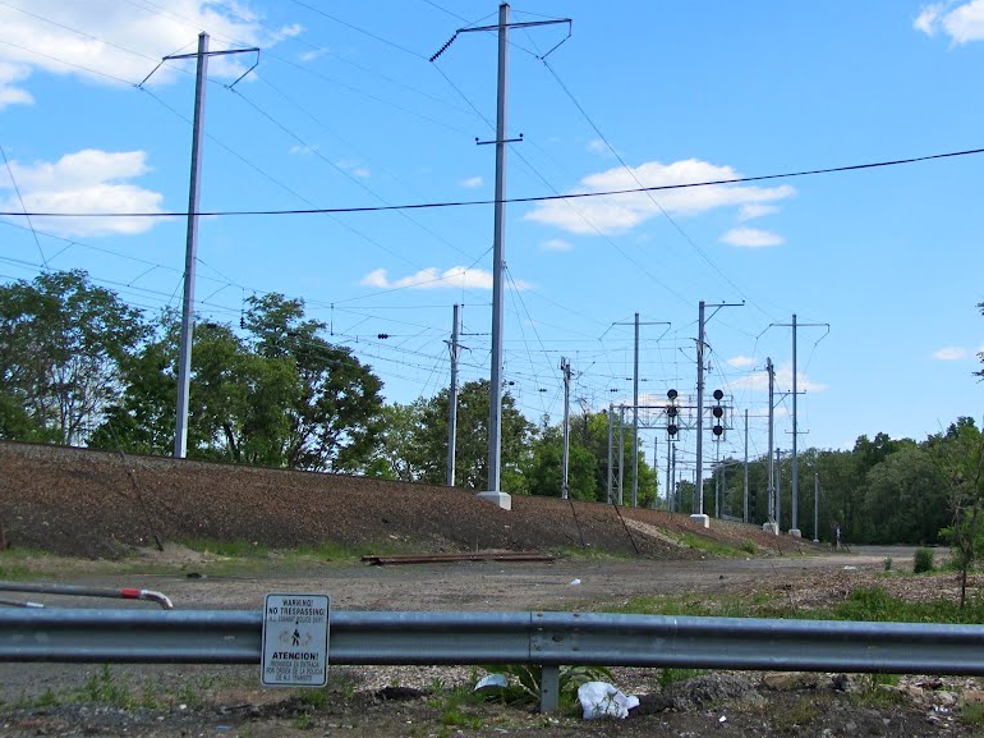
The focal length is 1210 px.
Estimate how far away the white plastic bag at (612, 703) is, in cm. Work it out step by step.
Edges: (577, 701), (639, 699)
Real size ≈ 40.0 cm
Apparent size = sqrt((639 - 577)^2 + (701 - 699)^2) = 62 px
Depth = focal length * real size / apparent size = 1210 * 40.0 / 62 = 780.6 cm
